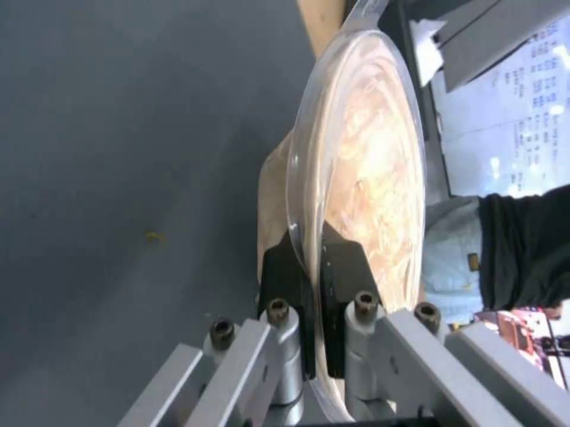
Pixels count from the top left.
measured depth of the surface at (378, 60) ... 16 cm
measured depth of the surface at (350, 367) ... 10 cm
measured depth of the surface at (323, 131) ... 12 cm
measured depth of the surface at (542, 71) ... 205 cm
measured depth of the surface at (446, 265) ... 108 cm
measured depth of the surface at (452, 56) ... 141 cm
